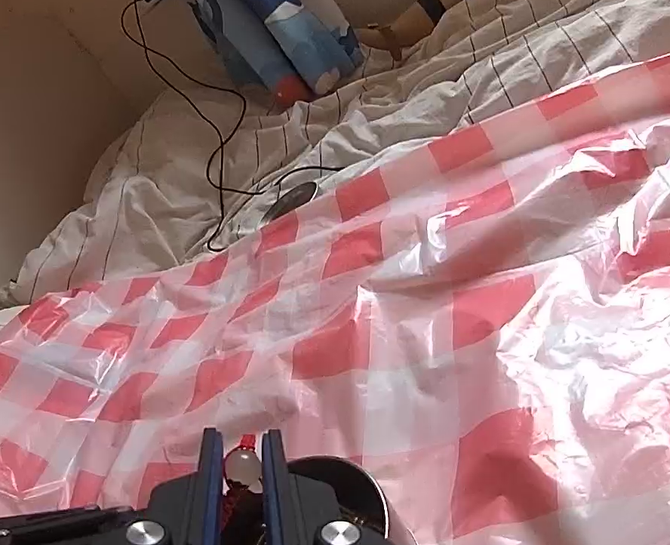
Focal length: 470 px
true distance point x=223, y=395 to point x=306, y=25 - 669 millimeters
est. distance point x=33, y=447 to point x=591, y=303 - 475 millimeters
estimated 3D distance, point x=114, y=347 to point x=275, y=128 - 439 millimeters
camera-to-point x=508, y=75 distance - 502 millimeters
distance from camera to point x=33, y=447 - 354 millimeters
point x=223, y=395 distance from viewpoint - 317 millimeters
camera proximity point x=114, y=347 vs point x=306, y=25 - Point x=114, y=347
